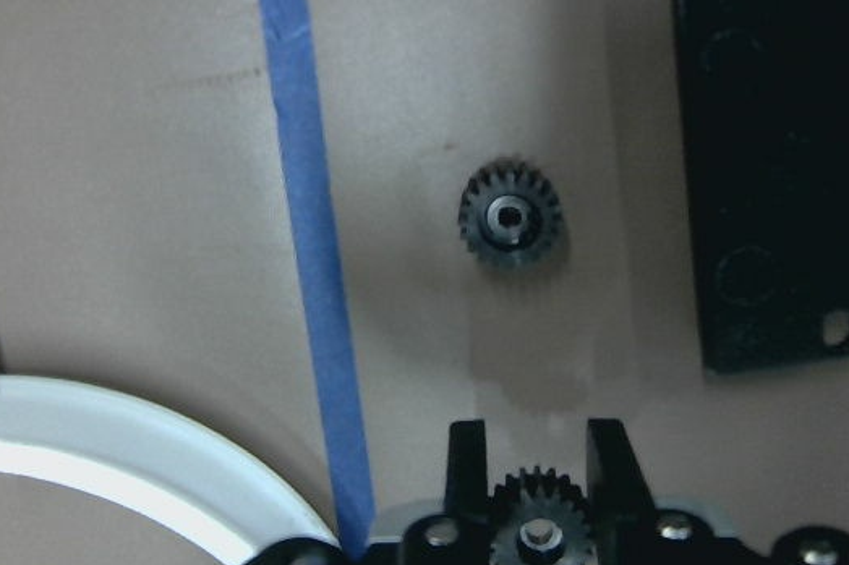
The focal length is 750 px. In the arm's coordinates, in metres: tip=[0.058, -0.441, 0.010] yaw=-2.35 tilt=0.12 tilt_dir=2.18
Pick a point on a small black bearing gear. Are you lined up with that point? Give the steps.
Small black bearing gear: pixel (535, 530)
Spot straight below the gripper: (535, 466)
Gap right in the image ~ -0.001 m
Gap up in the image ~ -0.008 m
Image right, in the arm's axes = (cos(yaw), sin(yaw)) = (cos(-2.35), sin(-2.35)) = (-0.703, -0.711)
Image up, in the arm's axes = (-sin(yaw), cos(yaw)) = (0.711, -0.703)
Move = gap right * image right + gap up * image up = -0.001 * (-0.703, -0.711) + (-0.008) * (0.711, -0.703) = (-0.005, 0.006) m
Goal = tip + move = (0.058, -0.441) + (-0.005, 0.006) = (0.053, -0.435) m
Length of the move = sqrt((-0.005)**2 + 0.006**2) = 0.008 m
Lined up (within 0.02 m)? 0.008 < 0.02, so yes
